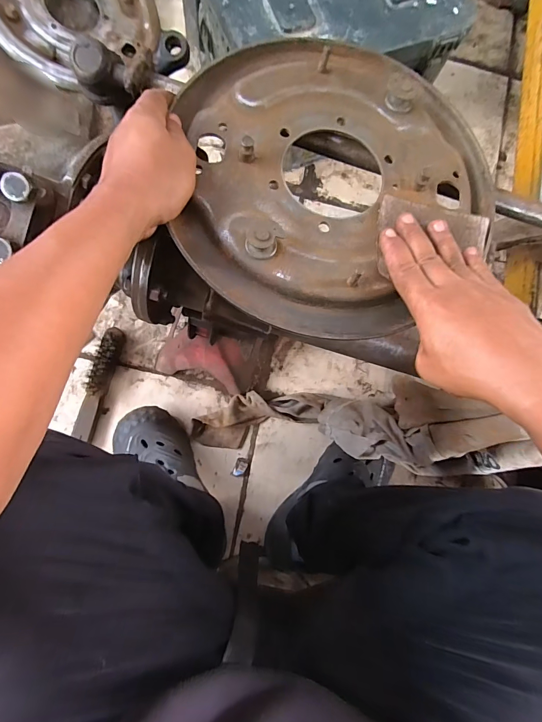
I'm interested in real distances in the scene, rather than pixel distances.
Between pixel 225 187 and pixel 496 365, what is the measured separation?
24.8 cm

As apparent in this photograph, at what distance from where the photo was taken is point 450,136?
1.175 feet

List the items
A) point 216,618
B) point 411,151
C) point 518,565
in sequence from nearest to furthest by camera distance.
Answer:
point 518,565, point 216,618, point 411,151

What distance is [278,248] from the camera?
294 mm

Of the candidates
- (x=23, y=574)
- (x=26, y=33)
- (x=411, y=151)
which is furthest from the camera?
(x=26, y=33)

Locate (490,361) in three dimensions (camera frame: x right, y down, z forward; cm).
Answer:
(14.0, 0.0, 22.8)

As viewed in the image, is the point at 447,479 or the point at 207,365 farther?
the point at 447,479

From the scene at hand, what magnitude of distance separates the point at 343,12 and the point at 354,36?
0.04 meters

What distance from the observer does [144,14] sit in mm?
670

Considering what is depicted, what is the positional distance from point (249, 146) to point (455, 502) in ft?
1.20

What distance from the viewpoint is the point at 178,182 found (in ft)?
0.90

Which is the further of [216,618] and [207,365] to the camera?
[207,365]

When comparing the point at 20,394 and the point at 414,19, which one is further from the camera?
the point at 414,19

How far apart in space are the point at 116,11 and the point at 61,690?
963mm

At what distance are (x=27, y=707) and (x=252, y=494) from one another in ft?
1.42

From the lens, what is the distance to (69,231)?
216 mm

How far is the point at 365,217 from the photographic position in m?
0.31

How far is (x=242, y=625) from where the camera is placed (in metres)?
0.30

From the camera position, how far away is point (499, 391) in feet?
0.73

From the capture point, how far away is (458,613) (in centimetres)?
26.9

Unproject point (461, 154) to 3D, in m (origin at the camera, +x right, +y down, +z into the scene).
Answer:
(0.189, -0.205, 0.353)

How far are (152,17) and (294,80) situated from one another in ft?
1.89

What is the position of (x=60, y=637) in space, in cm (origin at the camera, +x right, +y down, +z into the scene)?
(-12.9, 17.0, 21.8)
